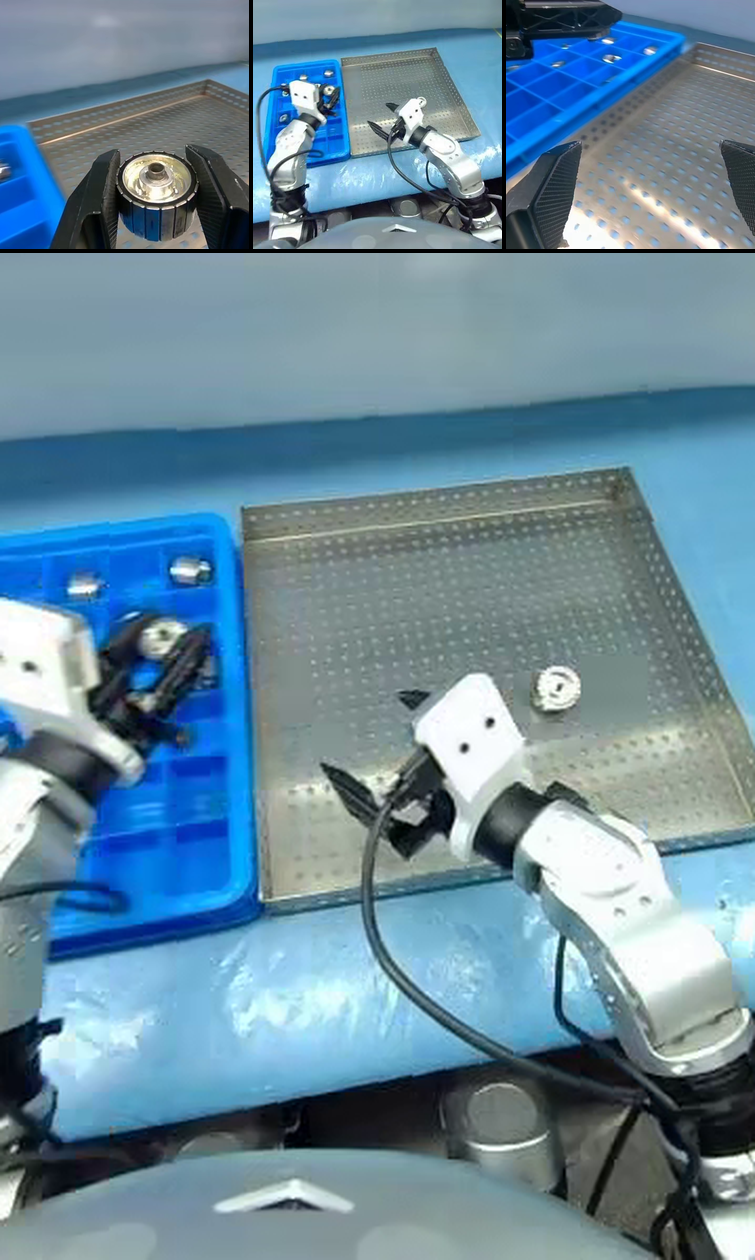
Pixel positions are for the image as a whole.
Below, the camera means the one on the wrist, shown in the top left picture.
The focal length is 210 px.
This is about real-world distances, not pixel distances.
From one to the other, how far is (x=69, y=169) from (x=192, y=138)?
213 millimetres

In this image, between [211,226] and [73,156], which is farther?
[73,156]

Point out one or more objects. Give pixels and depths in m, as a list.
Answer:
- metal roller [157,195]: 0.075 m

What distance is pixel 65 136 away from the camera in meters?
0.348

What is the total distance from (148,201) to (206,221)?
0.022 meters

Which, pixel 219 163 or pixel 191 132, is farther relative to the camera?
pixel 191 132

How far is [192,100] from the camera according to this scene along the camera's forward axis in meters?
0.480

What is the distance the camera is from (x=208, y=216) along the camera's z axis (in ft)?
0.230

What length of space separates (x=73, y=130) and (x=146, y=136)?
12.7cm

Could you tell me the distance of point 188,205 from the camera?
0.239ft

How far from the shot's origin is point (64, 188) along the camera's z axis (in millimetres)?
254

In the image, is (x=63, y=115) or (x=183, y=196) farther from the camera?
(x=63, y=115)

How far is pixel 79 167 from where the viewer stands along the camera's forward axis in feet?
0.935

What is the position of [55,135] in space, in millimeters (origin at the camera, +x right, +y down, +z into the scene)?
(-112, 18, 340)

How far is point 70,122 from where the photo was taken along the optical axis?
0.348 m

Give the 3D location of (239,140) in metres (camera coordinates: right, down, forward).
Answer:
(0.206, 0.028, 0.354)

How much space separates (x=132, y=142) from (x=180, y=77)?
367 millimetres

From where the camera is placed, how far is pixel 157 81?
22.90 inches
